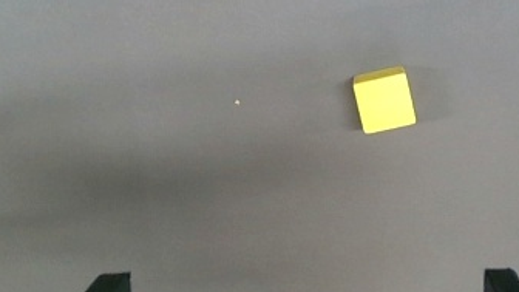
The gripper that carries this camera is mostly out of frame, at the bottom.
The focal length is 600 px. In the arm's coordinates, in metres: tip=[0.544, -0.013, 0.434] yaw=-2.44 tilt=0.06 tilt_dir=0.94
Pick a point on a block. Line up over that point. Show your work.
Block: pixel (383, 99)
Going straight down, the gripper lands at: (357, 67)
Offset right in the image: about 0.025 m
Offset up in the image: about -0.024 m
Image right, in the arm's axes = (cos(yaw), sin(yaw)) = (cos(-2.44), sin(-2.44)) = (-0.764, -0.645)
Image up, in the arm's axes = (-sin(yaw), cos(yaw)) = (0.645, -0.764)
Move = offset right * image right + offset up * image up = 0.025 * (-0.764, -0.645) + (-0.024) * (0.645, -0.764) = (-0.035, 0.002) m
Goal = tip + move = (0.544, -0.013) + (-0.035, 0.002) = (0.509, -0.011) m
Distance to move = sqrt((-0.035)^2 + 0.002^2) = 0.035 m
Lined up before moving (within 0.02 m)? 0.035 >= 0.02, so no
